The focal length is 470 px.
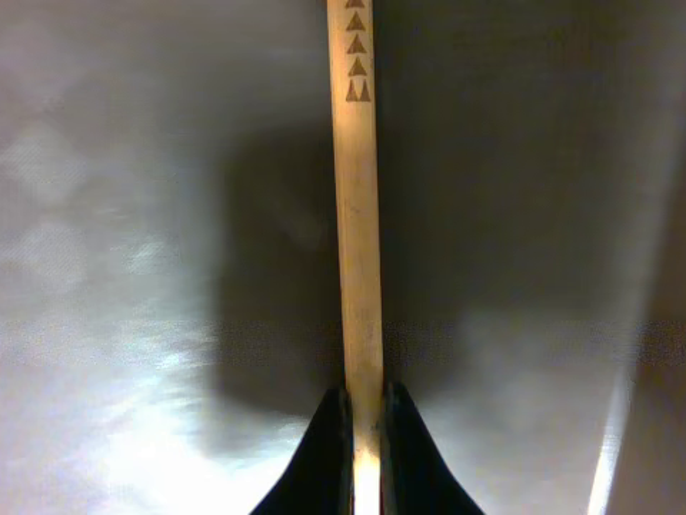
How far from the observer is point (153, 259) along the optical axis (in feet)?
0.303

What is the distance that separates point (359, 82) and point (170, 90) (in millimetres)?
35

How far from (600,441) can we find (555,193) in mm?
57

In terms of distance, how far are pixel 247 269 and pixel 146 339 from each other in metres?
0.026

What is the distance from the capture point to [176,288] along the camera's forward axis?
3.69 inches

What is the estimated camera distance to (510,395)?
0.099 meters

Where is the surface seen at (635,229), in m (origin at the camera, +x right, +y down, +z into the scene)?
(0.059, -0.006, 0.091)

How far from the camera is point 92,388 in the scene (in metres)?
0.098

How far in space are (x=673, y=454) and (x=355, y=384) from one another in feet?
0.246

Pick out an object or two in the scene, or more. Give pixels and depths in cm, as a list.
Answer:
- chopstick [358, 215]: 8.5 cm

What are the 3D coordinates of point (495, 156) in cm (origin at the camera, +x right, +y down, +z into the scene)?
(2.9, -1.9, 8.8)

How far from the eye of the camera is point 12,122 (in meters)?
0.087

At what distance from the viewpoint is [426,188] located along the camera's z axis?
3.51 inches

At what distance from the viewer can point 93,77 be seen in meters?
0.085

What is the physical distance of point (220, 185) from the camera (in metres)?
0.089
